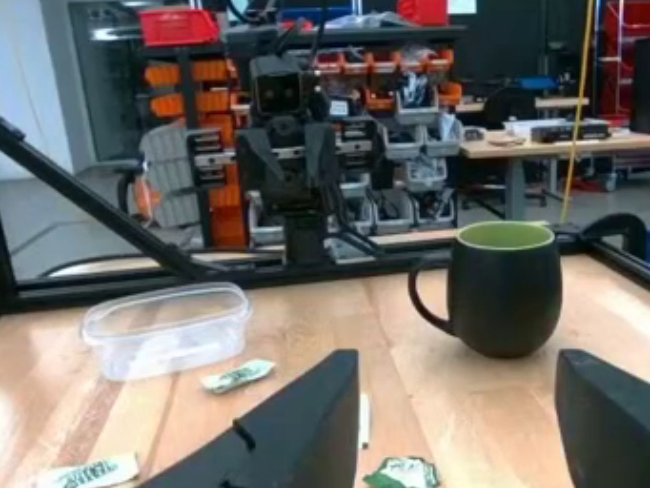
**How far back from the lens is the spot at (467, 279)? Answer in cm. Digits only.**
50.6

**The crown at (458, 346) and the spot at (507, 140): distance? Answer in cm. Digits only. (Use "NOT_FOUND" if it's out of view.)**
NOT_FOUND

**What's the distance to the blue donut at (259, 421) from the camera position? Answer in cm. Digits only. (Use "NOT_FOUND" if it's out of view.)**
NOT_FOUND

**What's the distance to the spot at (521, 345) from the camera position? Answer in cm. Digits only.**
50.4

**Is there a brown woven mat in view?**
No.

